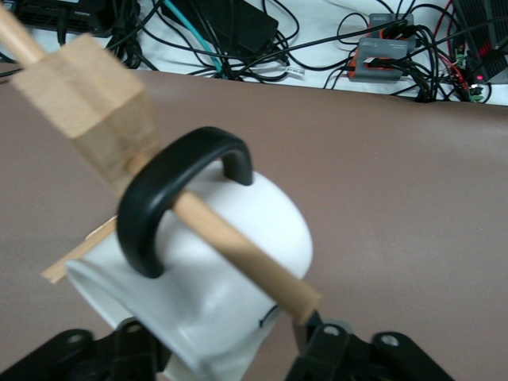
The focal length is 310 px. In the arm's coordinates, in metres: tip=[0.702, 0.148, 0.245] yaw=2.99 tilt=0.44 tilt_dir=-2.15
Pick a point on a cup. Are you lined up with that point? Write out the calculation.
Cup: at (214, 270)
Spot straight below the gripper: (237, 310)
Error right in the image ≈ -0.016 m
Error up in the image ≈ 0.017 m
Image right, in the arm's axes = (cos(yaw), sin(yaw)) = (cos(2.99), sin(2.99)) = (-0.989, 0.151)
Image up, in the arm's axes = (-sin(yaw), cos(yaw)) = (-0.151, -0.989)
Move = error right × image right + error up × image up = -0.016 × (-0.989, 0.151) + 0.017 × (-0.151, -0.989) = (0.013, -0.019) m
Target = tip + move = (0.702, 0.148) + (0.013, -0.019) = (0.715, 0.129) m
Distance to move = √(0.013² + (-0.019)²) = 0.023 m
Lined up (within 0.02 m)? 0.023 ≥ 0.02, so no
